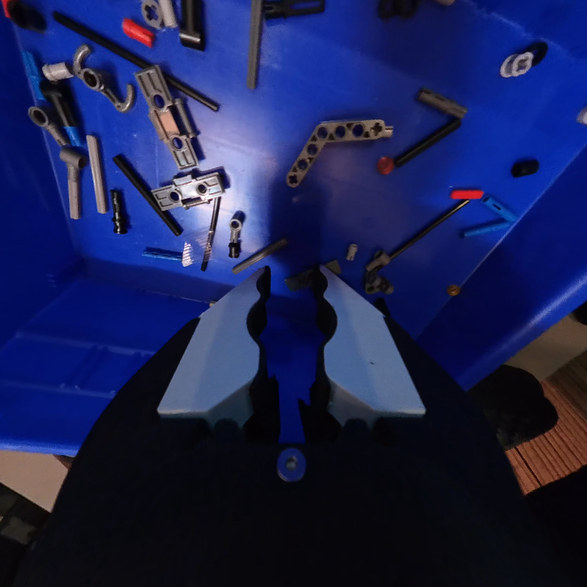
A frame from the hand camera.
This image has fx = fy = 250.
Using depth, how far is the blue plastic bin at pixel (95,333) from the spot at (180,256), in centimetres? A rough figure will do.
approx 7 cm
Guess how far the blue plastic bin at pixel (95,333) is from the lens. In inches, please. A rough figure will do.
Close to 6 in.
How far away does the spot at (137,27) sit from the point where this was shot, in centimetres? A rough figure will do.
10 cm.
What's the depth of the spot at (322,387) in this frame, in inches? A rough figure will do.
Estimated at 3 in.
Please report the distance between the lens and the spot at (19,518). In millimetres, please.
About 1449 mm.
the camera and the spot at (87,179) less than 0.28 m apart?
Yes.
